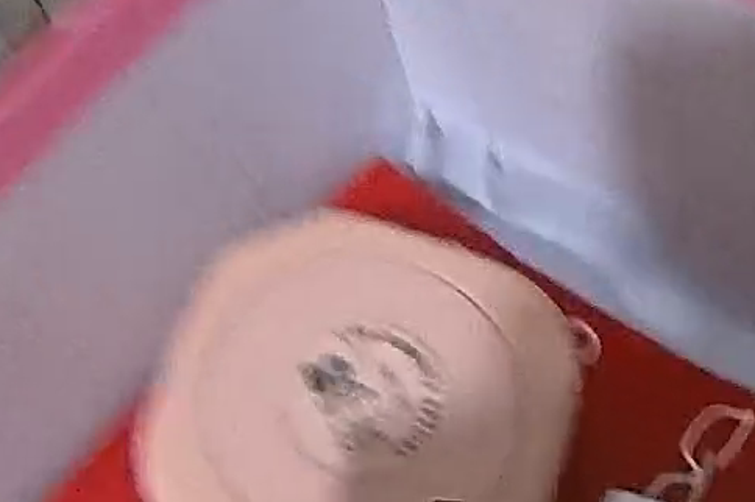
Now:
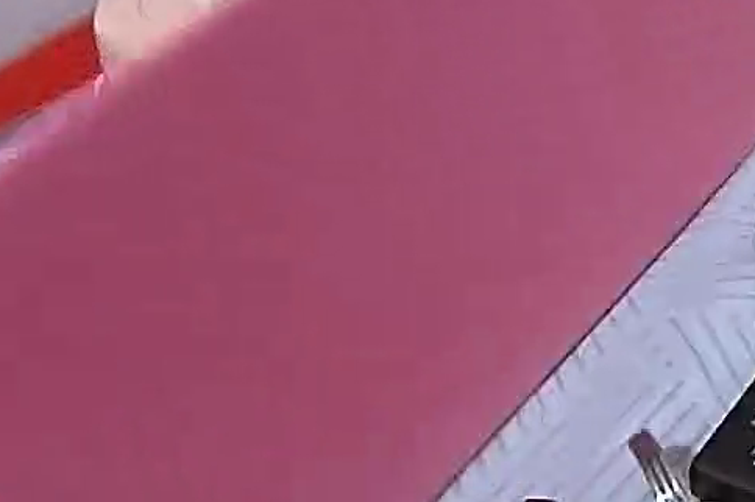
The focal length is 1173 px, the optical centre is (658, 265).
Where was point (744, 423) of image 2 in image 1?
out of view
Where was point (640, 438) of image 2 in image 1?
out of view
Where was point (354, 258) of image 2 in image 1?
out of view
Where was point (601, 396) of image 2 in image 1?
out of view
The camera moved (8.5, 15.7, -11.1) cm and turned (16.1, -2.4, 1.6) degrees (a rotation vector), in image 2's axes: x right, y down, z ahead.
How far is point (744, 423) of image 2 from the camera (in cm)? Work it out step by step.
In image 1: out of view, so can't triangulate
Depth by eye ≈ 21.4 cm
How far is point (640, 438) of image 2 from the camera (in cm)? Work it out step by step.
In image 1: out of view, so can't triangulate
Depth by eye ≈ 21.7 cm
